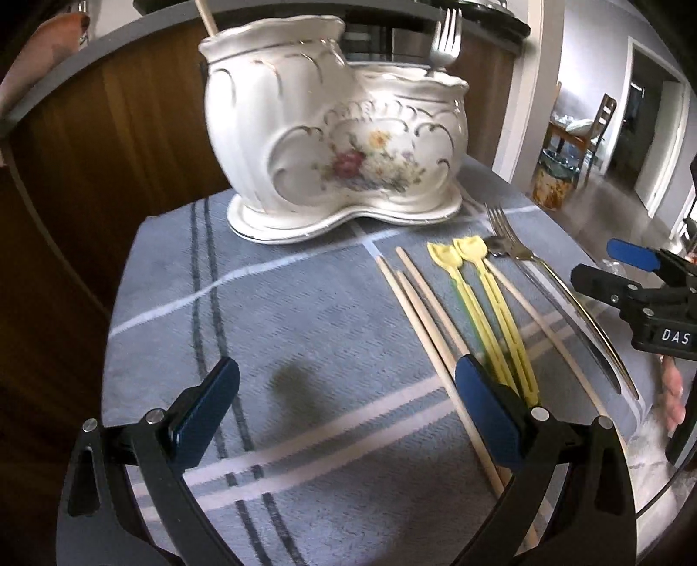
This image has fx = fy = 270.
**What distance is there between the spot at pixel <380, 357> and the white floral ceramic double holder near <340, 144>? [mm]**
I get 117 millimeters.

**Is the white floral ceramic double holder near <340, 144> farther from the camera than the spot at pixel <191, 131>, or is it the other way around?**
It would be the spot at pixel <191, 131>.

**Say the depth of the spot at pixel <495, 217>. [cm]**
Roughly 21.6 centimeters from the viewpoint.

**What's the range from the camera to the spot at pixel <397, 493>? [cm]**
The spot at pixel <397, 493> sits about 9.1 centimeters away.

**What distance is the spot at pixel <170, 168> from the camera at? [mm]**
Roughly 400 millimeters from the viewpoint.

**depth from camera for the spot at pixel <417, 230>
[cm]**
Somewhere near 20.3 centimeters.

